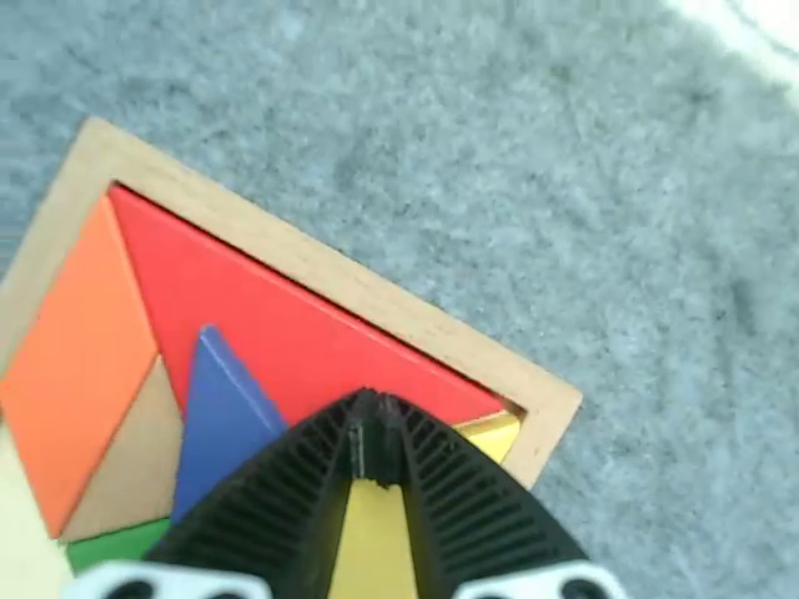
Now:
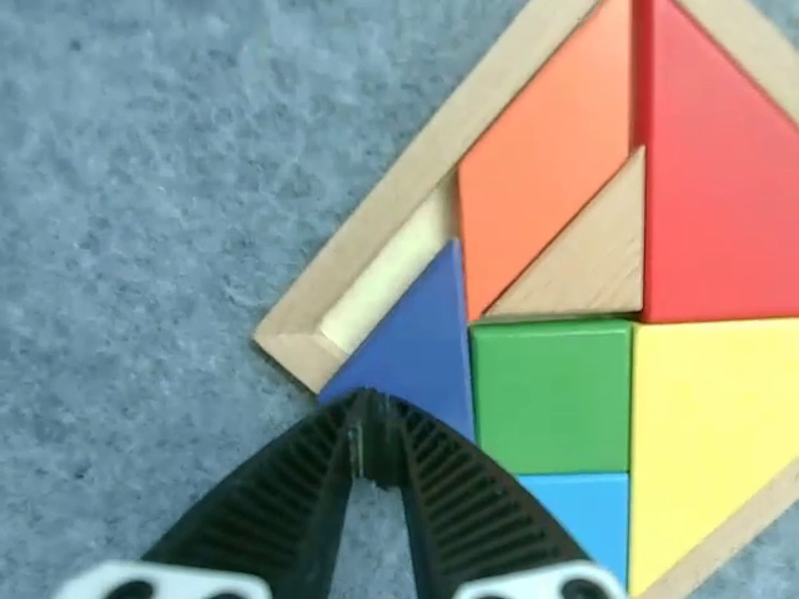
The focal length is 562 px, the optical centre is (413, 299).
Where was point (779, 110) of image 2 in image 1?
[295, 279]
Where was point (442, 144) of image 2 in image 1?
out of view
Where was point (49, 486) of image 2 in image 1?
out of view
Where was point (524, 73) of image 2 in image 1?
[40, 294]
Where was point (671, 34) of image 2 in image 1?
[169, 234]
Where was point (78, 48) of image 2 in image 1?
out of view
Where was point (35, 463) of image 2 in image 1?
out of view
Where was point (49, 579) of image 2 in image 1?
out of view
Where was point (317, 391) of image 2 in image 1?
out of view
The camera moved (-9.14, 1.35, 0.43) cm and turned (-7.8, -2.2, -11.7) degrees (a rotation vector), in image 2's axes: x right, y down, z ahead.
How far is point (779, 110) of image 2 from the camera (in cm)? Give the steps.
Match in image 1: (295, 279)
Lens distortion: small
Corrected for the turn = (295, 279) rotated by (7.8, 2.2, 11.7) degrees = (330, 181)
Shift in x = 330 - 779 = -449 px
Pixels from centre = 330 - 413 = -83 px
Depth = (focal length * move right - pixels from centre * move ahead) / shift = (562 * (-9.14) - (-83) * 0.43) / (-449) = (-5136.68 - (-35.69)) / (-449) = -5100.99 / (-449) = 11.4 cm
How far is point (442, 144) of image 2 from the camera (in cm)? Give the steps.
Match in image 1: out of view, so can't triangulate
Depth by eye: about 11.6 cm
